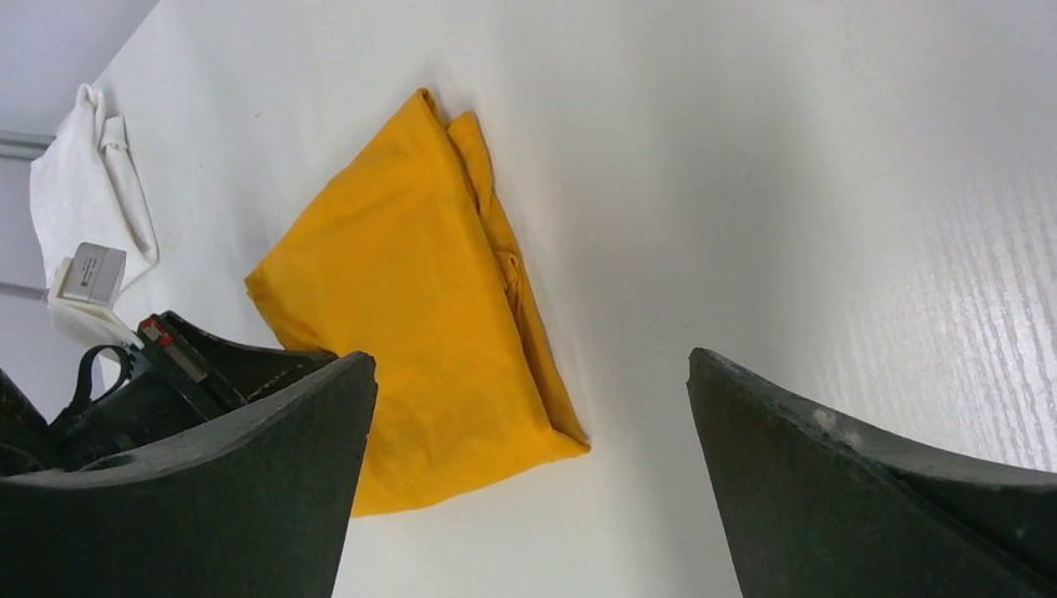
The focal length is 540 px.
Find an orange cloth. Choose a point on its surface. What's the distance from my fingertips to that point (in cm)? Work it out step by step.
Where the fingertips would meet: pixel (531, 363), depth ≈ 14.9 cm
Orange cloth: pixel (390, 279), depth ≈ 35.5 cm
Ahead = object depth - fingertip depth = 35.5 - 14.9 = 20.6 cm
Right of the fingertips ≈ -9.4 cm
Down from the fingertips ≈ -3.2 cm
Total distance = √(ahead² + right² + down²) = √(20.6² + (-9.4)² + (-3.2)²) = 22.9 cm
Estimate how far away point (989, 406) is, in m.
0.208
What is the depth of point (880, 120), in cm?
22.0
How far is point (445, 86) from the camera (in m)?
0.343
